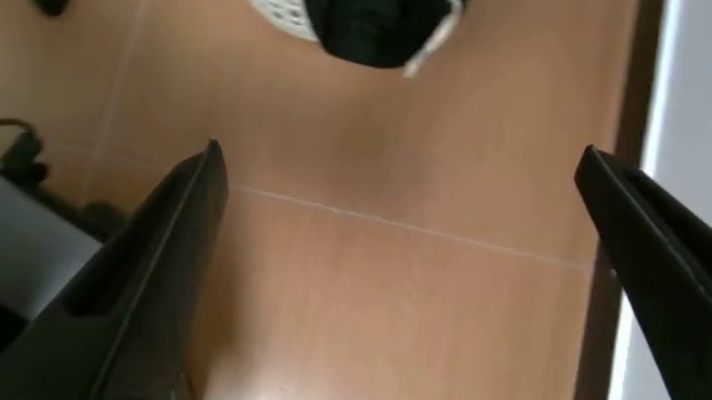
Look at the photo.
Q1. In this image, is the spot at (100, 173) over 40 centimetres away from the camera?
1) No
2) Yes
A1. 2

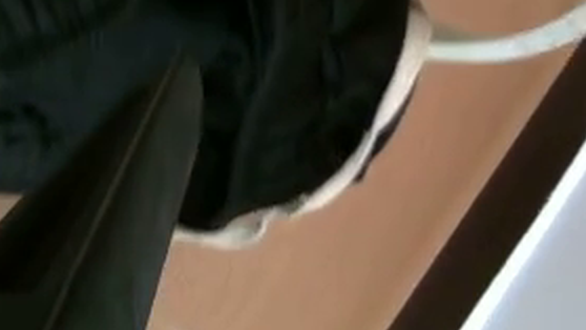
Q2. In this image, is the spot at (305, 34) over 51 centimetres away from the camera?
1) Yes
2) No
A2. 2

